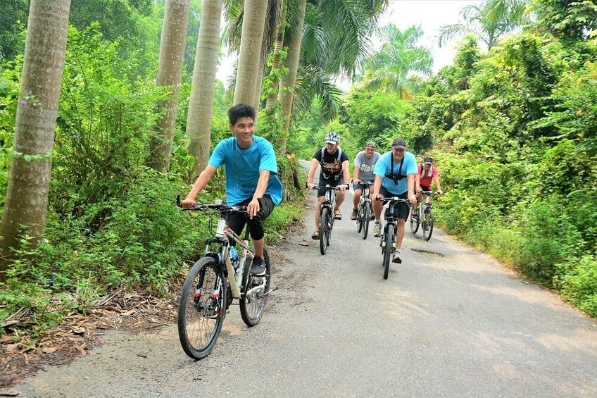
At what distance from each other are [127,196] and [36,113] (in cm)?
191

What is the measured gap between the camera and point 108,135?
6.54m

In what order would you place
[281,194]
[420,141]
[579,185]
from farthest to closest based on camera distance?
[420,141] → [579,185] → [281,194]

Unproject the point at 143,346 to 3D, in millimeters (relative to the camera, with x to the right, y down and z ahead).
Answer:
(-1364, 1299, 4320)

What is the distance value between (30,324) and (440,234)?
11.9 m

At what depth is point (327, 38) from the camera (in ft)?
72.0

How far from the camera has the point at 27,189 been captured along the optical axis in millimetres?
4797

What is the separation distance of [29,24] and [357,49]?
625 inches

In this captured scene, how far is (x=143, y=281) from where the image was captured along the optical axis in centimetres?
555

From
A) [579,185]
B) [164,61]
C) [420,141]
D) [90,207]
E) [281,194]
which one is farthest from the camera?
[420,141]

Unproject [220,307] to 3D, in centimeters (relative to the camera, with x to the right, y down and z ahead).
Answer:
(-70, 98, 440)

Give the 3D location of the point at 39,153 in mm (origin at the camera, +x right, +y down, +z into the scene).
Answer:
(-2516, -444, 4746)

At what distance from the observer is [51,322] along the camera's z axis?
13.8 feet

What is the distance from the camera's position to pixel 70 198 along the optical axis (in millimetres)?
6391

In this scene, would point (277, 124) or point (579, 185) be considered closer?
point (579, 185)

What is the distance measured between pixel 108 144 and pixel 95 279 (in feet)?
7.01

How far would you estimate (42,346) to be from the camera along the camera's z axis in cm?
396

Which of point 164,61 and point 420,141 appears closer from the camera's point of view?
point 164,61

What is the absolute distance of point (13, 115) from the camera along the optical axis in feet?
18.4

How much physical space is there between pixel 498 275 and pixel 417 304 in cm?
346

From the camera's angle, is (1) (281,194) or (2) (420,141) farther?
(2) (420,141)

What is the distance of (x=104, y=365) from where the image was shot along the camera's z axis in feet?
12.7

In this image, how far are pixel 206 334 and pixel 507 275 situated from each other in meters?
6.85
